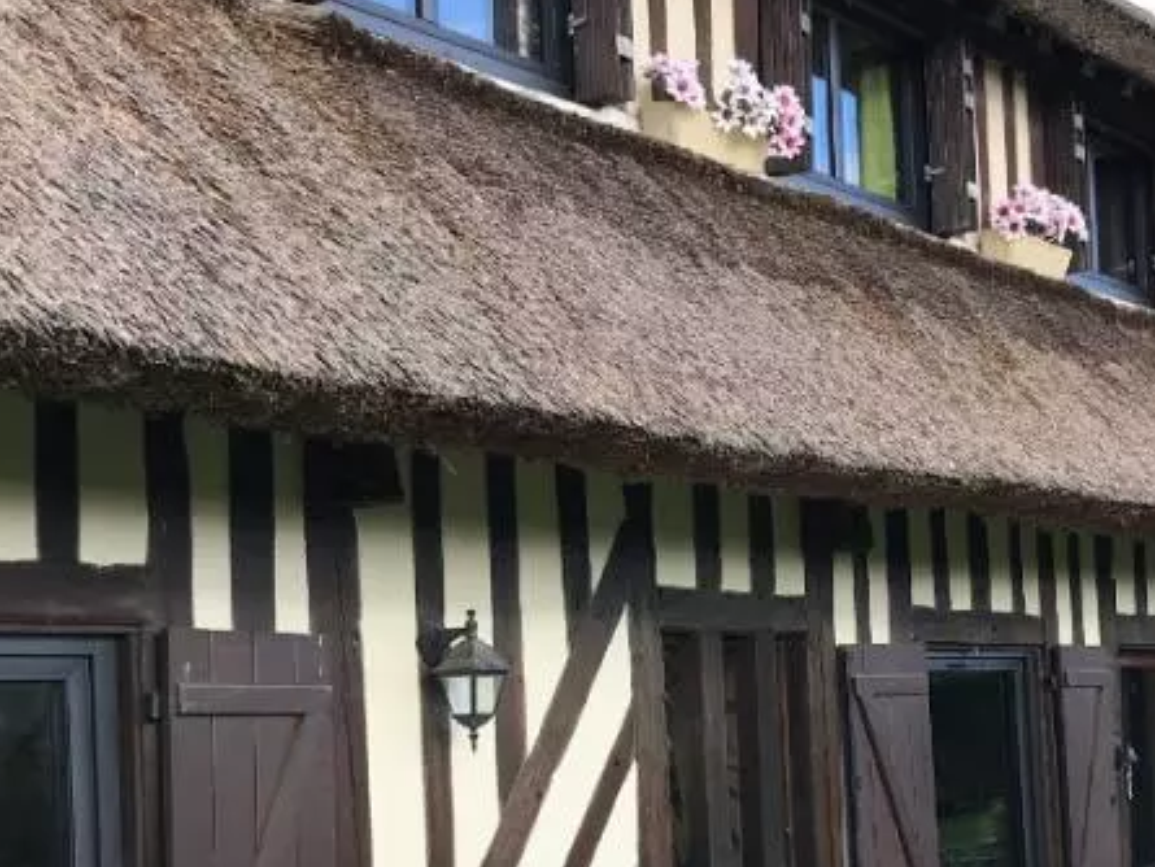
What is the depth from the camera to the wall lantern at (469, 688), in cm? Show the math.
Opposite edges: (438, 630), (495, 717)
Real size parallel to the image plane ≈ 24.9 cm
Size in the image = √((495 − 438)² + (717 − 630)²) = 104 px
Focal length ≈ 1940 px
Depth = focal length × real size ÷ size in the image = 1940 × 24.9 ÷ 104 = 464.5 cm
